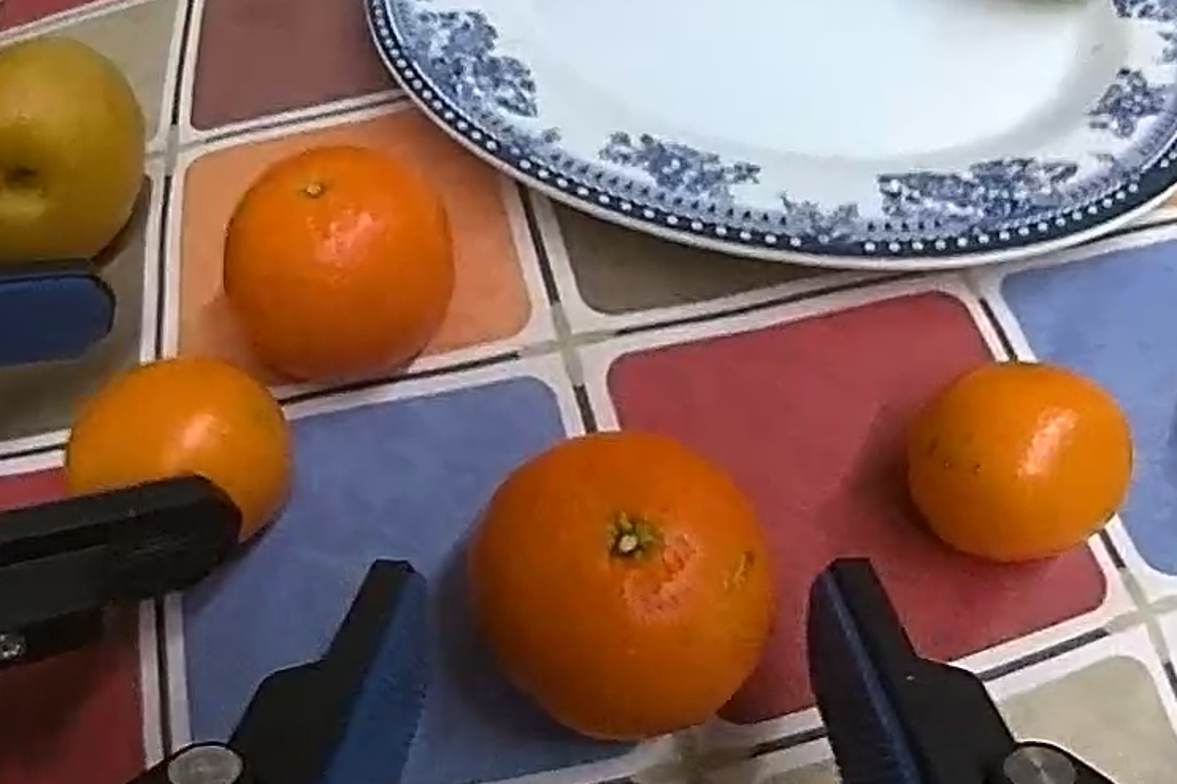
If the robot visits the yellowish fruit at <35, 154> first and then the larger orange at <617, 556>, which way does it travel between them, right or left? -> Right
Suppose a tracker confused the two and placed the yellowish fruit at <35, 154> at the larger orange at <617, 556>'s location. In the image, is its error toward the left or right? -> Right
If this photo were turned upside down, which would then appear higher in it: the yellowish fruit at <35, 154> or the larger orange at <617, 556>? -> The larger orange
